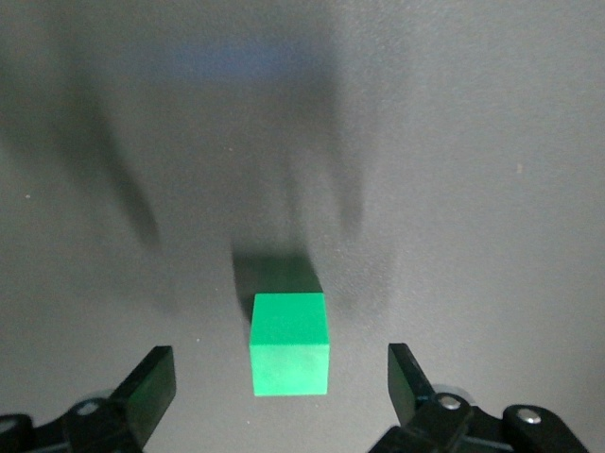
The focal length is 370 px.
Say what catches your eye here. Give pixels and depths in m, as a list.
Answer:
- green cube (290, 343): 0.159 m

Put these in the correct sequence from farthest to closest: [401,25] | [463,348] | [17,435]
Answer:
[463,348] → [401,25] → [17,435]

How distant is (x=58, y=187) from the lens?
0.151 m

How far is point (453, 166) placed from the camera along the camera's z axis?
15.2 cm

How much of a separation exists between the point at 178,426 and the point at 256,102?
0.704 ft

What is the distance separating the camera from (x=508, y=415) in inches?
3.86

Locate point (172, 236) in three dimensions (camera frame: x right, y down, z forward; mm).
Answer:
(-60, 3, 165)

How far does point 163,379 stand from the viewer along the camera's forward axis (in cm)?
14.0

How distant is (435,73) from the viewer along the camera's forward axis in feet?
0.437

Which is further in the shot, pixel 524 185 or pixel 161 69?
pixel 524 185

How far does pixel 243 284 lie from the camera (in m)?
0.181

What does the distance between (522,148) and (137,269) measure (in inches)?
7.02

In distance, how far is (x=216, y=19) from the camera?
0.122 meters

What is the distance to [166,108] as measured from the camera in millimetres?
136

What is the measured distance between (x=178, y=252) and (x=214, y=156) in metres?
0.051

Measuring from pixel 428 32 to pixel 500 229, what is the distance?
0.094 metres

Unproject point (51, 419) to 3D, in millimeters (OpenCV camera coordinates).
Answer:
(-161, 120, 231)

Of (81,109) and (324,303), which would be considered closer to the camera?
(81,109)
